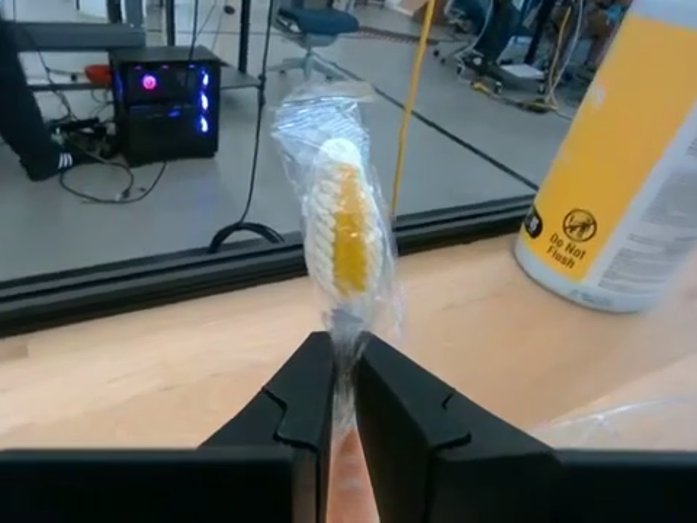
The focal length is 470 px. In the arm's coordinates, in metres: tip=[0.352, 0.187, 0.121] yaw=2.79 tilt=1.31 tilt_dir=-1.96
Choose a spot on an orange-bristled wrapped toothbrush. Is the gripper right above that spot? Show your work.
Orange-bristled wrapped toothbrush: at (343, 238)
Spot straight below the gripper: (339, 348)
Gap right in the picture: about -0.005 m
Gap up in the picture: about 0.004 m
Picture right, in the arm's axes = (cos(yaw), sin(yaw)) = (cos(2.79), sin(2.79)) = (-0.939, 0.344)
Picture up, in the arm's axes = (-sin(yaw), cos(yaw)) = (-0.344, -0.939)
Move = gap right * picture right + gap up * picture up = -0.005 * (-0.939, 0.344) + 0.004 * (-0.344, -0.939) = (0.003, -0.005) m
New position = tip + move = (0.352, 0.187) + (0.003, -0.005) = (0.355, 0.182) m
Distance to move = sqrt(0.003^2 + (-0.005)^2) = 0.006 m
Lined up (within 0.02 m)? 0.006 < 0.02, so yes
